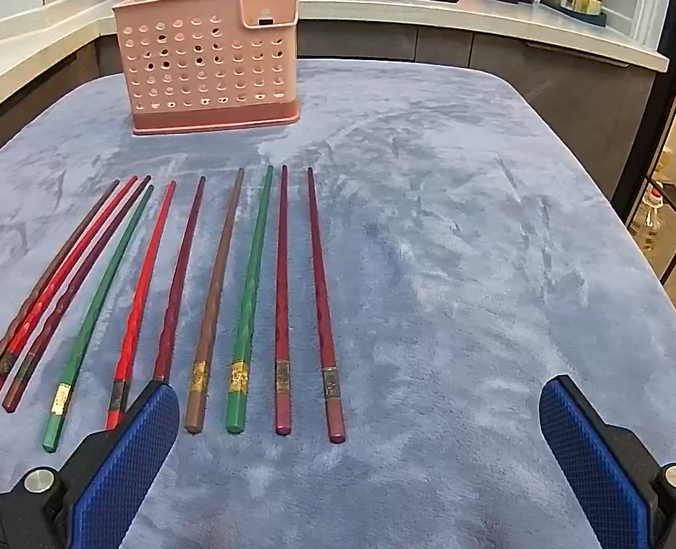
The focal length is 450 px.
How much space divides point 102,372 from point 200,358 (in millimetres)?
60

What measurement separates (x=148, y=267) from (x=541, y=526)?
0.268m

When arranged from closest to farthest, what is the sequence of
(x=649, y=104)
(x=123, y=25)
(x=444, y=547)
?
(x=444, y=547) → (x=123, y=25) → (x=649, y=104)

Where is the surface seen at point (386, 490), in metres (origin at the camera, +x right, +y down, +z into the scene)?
(0.020, 0.094, 0.178)

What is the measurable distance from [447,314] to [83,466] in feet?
0.701

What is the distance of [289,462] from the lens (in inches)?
7.44

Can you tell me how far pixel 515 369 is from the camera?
8.83 inches

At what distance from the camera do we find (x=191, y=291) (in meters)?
0.268

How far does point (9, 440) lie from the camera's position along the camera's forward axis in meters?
0.183

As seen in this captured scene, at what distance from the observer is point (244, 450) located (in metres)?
0.193

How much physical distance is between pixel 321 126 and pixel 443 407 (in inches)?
12.55

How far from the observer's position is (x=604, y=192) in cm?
108.6

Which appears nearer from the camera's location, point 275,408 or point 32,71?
point 275,408

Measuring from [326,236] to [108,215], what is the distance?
0.180 meters

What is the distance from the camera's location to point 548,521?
16.1 cm

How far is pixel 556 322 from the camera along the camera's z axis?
0.247 metres

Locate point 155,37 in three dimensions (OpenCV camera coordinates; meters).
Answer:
(-0.180, -0.227, 0.365)

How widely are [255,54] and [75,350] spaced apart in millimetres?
313

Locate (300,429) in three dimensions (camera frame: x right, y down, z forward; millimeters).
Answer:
(-18, 73, 202)

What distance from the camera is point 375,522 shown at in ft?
0.548

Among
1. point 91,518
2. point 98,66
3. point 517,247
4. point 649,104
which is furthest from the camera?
point 649,104

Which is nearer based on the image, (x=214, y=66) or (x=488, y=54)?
(x=214, y=66)

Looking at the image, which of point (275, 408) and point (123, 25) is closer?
point (275, 408)
